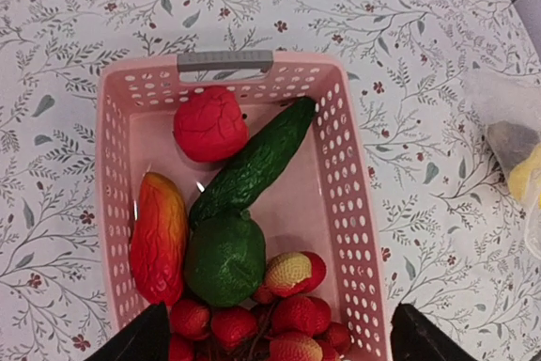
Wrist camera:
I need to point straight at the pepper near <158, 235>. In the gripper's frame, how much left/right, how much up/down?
98 mm left, 70 mm down
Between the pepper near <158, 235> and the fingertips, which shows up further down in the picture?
the fingertips
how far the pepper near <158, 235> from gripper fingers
approximately 175 mm
